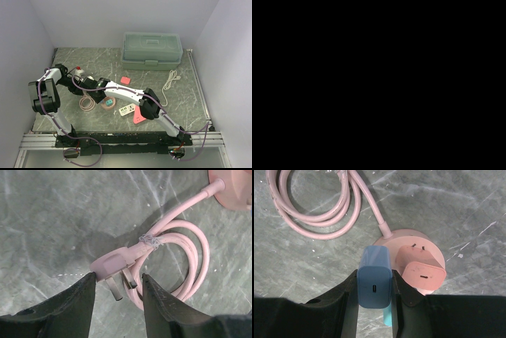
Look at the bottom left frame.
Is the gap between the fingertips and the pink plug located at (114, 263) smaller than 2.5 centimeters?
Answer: yes
